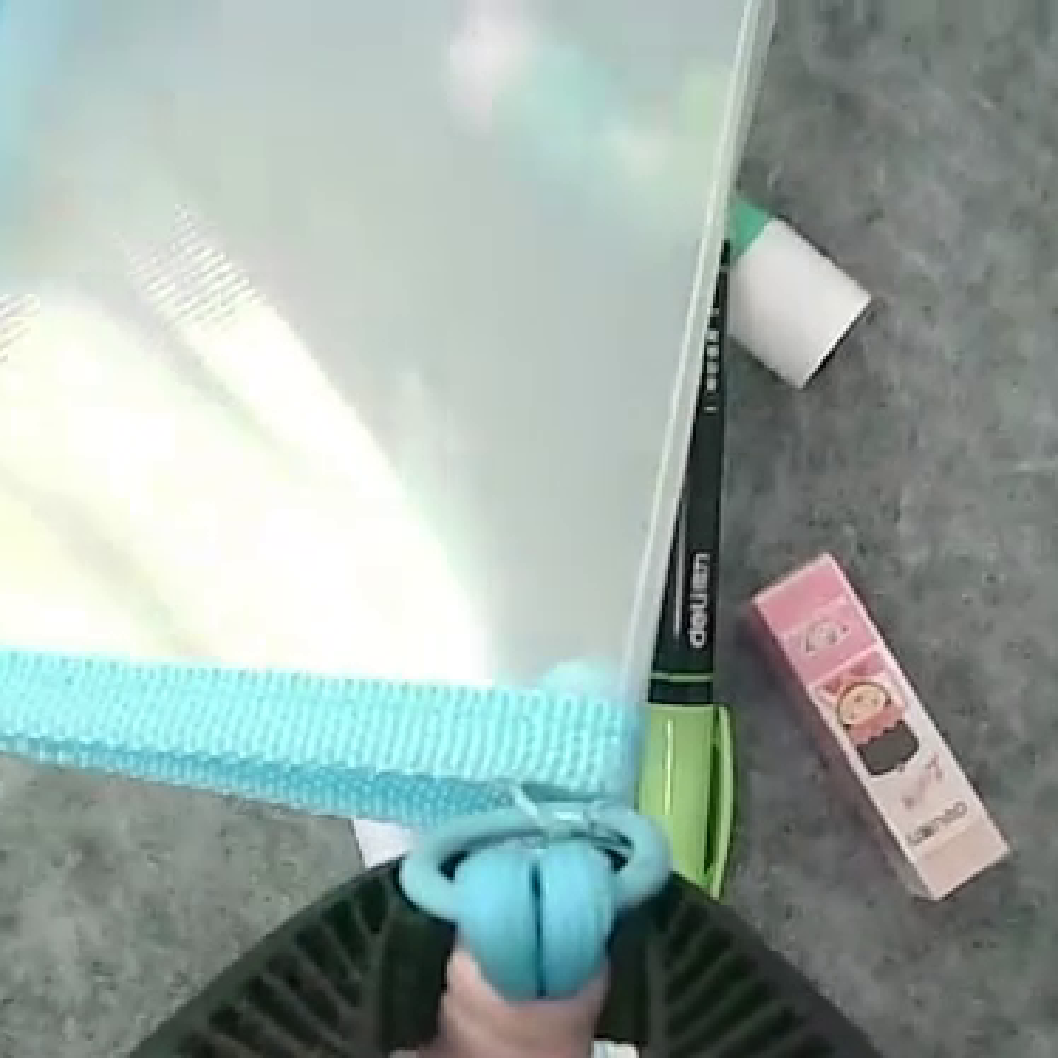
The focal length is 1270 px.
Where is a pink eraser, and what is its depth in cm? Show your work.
Pixel: (875, 728)
Edge pixels: (784, 580), (965, 880)
Size in pixels = sqrt((965 - 784)^2 + (880 - 580)^2) = 350 px
True size: about 5.8 cm
Distance from the camera = focal length * true size / size in pixels = 1270 * 5.8 / 350 = 21.0 cm
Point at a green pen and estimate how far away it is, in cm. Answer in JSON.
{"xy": [686, 779], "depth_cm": 21.2}
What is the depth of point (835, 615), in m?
0.213
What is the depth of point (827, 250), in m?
0.233
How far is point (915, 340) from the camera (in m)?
0.233
